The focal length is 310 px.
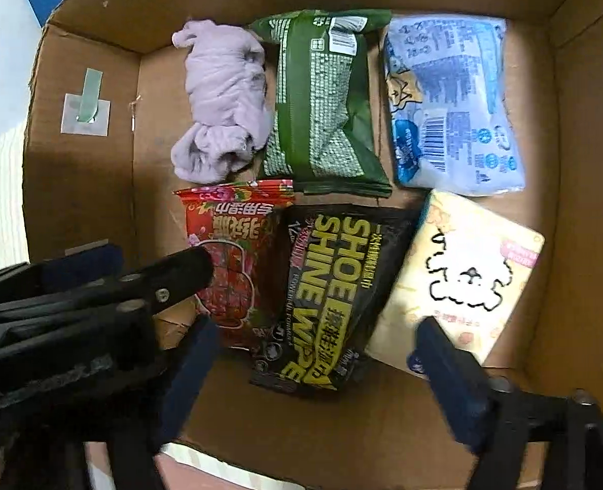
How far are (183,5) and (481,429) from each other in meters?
0.246

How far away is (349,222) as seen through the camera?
16.7 cm

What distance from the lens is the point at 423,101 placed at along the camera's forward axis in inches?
5.19

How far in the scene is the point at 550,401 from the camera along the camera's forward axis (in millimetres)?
61

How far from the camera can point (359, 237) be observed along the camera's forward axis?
0.534 feet

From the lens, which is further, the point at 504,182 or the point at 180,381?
the point at 504,182

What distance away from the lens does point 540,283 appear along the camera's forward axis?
152 millimetres

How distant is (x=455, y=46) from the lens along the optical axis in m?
0.110

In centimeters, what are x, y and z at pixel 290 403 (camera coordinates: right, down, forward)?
(-0.7, 8.8, 15.9)

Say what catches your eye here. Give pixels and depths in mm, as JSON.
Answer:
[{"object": "red floral packet", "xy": [230, 247], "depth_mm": 176}, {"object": "blue packet", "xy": [449, 95], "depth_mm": 121}, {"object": "black shoe shine wipes packet", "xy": [337, 293], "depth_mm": 158}, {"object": "lilac cloth", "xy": [220, 100], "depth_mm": 155}, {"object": "green packet", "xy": [322, 95], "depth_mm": 137}, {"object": "cream tissue pack", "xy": [464, 278], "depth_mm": 125}]

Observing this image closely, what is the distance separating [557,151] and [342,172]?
0.133 metres

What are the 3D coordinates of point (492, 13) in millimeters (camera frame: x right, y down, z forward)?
(114, -139, 124)

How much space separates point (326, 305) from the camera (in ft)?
0.517

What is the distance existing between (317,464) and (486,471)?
3.64 inches

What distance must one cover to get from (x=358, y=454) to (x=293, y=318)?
0.079 metres

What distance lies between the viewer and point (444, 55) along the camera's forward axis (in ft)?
0.375

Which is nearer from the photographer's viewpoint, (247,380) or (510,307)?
(510,307)

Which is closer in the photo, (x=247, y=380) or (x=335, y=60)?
(x=335, y=60)
